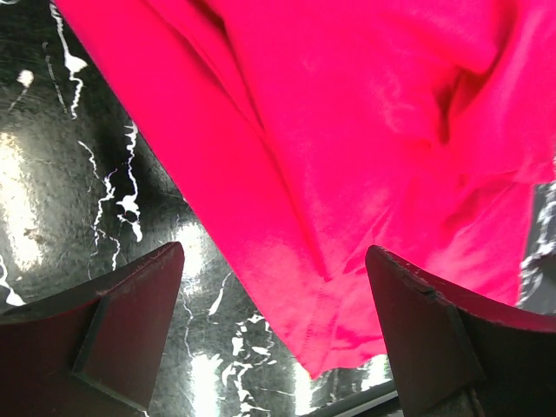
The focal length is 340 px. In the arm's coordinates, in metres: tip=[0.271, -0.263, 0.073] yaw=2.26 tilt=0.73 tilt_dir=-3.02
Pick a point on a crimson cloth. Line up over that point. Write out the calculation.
Crimson cloth: pixel (323, 129)
Where the gripper would land: (234, 220)
Offset right in the picture: about 0.049 m
Offset up in the picture: about 0.052 m
Picture right, in the arm's axes = (cos(yaw), sin(yaw)) = (cos(2.26), sin(2.26)) = (-0.636, 0.772)
Picture up, in the arm's axes = (-sin(yaw), cos(yaw)) = (-0.772, -0.636)
Move = offset right * picture right + offset up * picture up = 0.049 * (-0.636, 0.772) + 0.052 * (-0.772, -0.636) = (-0.071, 0.005) m
New position = tip + move = (0.271, -0.263) + (-0.071, 0.005) = (0.200, -0.258) m
Length of the move = sqrt((-0.071)^2 + 0.005^2) = 0.071 m
Already lined up (within 0.02 m)? 0.071 >= 0.02, so no
